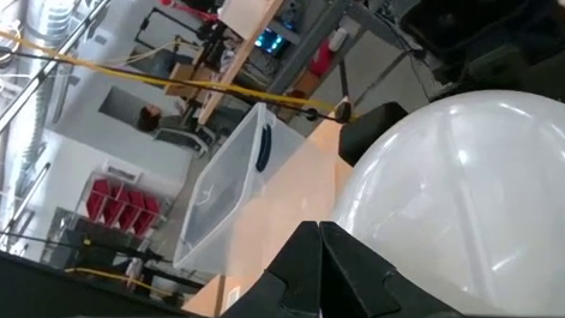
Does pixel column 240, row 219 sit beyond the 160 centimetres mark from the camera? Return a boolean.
False
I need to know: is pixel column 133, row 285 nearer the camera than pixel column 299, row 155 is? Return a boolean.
False
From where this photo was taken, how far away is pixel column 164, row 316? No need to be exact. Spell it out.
One hundred eleven centimetres.
